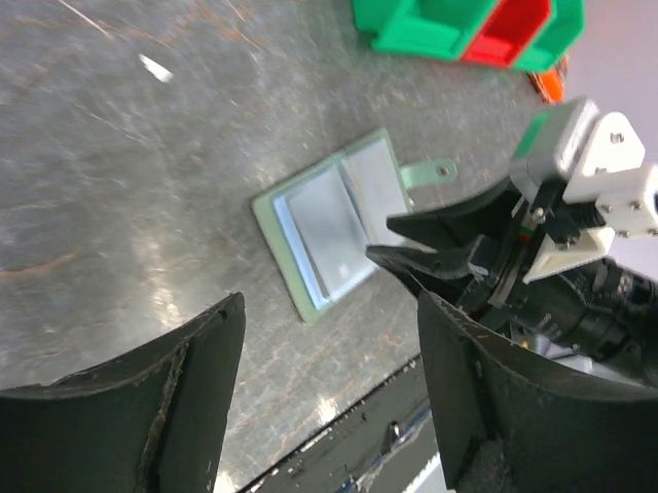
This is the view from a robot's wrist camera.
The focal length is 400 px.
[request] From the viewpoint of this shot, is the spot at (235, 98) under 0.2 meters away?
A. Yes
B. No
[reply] B
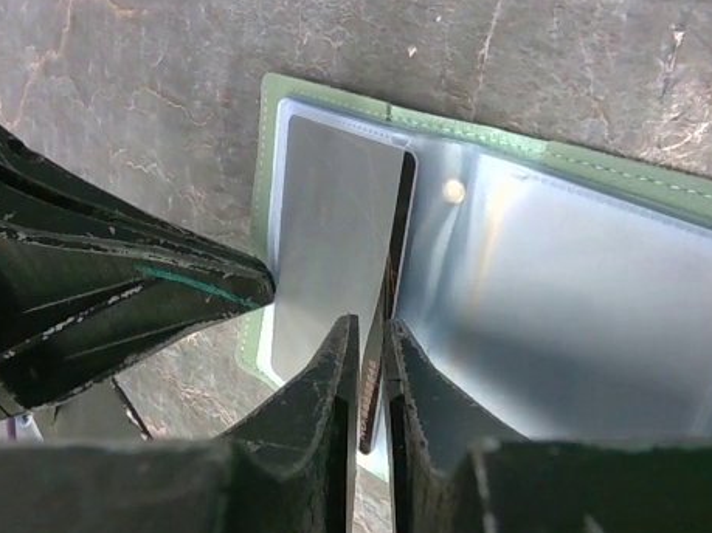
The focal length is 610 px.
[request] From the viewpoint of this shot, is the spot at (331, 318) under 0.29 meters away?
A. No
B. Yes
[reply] B
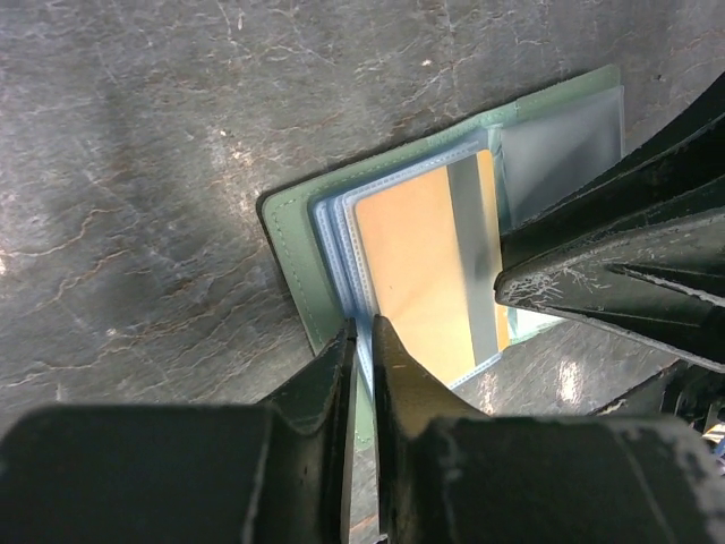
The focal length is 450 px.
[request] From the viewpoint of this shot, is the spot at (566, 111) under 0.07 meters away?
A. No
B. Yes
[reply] A
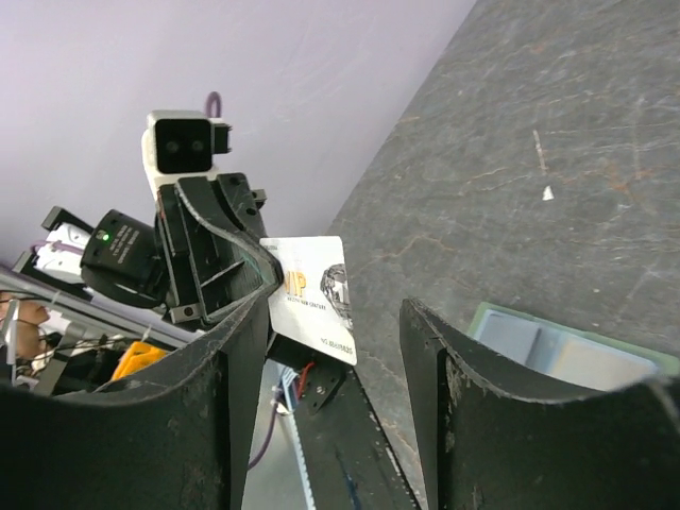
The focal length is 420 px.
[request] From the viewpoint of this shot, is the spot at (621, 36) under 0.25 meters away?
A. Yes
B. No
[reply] B
